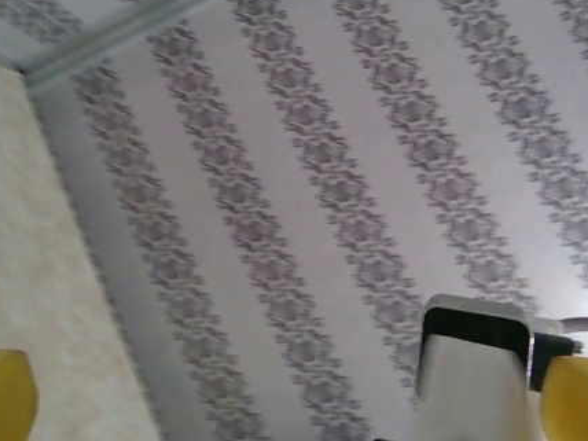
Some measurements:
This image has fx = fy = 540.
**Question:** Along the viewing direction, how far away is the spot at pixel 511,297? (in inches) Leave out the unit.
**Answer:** 28.5

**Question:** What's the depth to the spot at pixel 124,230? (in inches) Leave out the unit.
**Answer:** 30.9

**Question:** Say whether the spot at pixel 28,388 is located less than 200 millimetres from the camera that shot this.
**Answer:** yes

